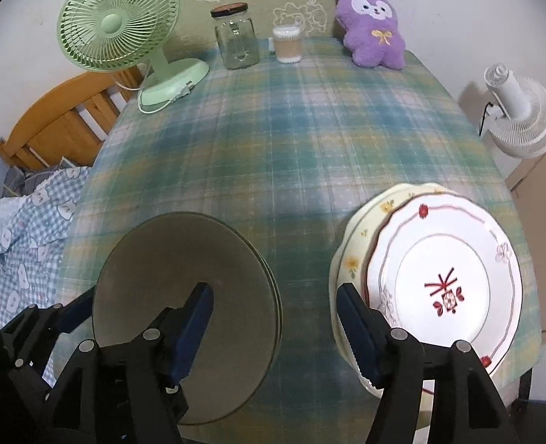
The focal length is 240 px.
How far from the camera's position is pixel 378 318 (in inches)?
3.28

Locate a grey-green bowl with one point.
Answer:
(180, 299)

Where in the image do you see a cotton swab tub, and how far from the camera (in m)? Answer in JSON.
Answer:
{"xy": [287, 46], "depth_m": 0.369}

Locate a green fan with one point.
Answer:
[122, 29]

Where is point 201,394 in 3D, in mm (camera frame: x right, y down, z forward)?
(-40, 94, 100)

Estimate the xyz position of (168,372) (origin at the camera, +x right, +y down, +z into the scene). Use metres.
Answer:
(-0.034, 0.049, 0.061)

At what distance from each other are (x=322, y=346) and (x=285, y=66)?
47.1 cm

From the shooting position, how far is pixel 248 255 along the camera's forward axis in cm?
12.0

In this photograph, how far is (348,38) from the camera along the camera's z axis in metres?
0.356

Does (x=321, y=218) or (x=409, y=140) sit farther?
(x=409, y=140)

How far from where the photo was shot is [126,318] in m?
0.121

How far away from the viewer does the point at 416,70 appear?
0.372m

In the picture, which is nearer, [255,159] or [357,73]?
[255,159]

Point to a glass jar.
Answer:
[237,40]

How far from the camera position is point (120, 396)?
0.196ft

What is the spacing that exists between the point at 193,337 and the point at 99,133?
0.902 meters

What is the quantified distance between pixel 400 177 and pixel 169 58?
0.616 metres

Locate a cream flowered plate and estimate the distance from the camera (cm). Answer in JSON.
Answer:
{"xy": [352, 263], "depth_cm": 17.8}

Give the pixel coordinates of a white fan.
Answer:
(521, 116)

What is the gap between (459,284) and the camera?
16.7 centimetres

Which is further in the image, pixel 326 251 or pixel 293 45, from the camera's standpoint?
pixel 293 45

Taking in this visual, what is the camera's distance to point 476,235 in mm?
170

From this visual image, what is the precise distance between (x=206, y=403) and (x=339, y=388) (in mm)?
131
